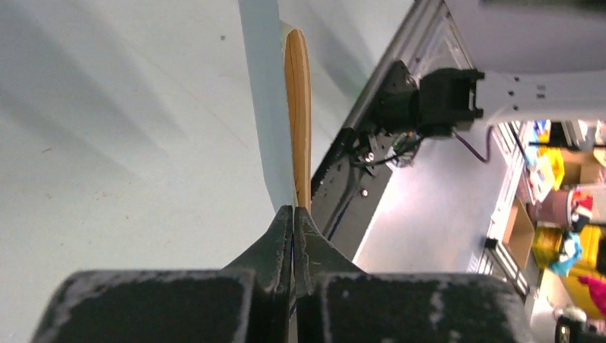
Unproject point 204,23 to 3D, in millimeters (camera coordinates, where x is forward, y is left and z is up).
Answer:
(348, 105, 158)

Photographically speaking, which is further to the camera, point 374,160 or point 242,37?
point 374,160

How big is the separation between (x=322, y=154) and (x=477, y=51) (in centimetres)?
48.3

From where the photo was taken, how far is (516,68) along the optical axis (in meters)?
0.687

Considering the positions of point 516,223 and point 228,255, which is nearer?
point 228,255

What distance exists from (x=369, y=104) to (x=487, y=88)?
160 mm

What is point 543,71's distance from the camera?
66.4 centimetres

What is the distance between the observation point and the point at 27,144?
0.840 ft

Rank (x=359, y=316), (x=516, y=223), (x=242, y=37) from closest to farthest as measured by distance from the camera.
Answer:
(x=359, y=316), (x=242, y=37), (x=516, y=223)

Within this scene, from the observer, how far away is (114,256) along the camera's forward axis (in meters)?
0.295

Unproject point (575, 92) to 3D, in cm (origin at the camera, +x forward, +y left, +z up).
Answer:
(36.6, -30.4, 8.8)

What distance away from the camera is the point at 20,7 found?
25.4 cm

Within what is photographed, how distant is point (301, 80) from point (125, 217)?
24.6cm

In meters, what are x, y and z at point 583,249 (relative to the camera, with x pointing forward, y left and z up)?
(3.403, -2.910, -0.813)

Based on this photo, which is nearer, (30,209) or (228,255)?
(30,209)

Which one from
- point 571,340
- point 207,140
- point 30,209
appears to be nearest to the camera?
point 30,209

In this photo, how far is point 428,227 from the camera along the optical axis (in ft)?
2.021

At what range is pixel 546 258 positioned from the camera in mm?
3270

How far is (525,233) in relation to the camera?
225.6 cm

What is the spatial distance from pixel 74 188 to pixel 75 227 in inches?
1.32

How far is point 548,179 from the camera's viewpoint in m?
3.032

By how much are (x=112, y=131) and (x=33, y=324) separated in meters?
0.169

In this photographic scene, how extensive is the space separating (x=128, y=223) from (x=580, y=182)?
13.205ft
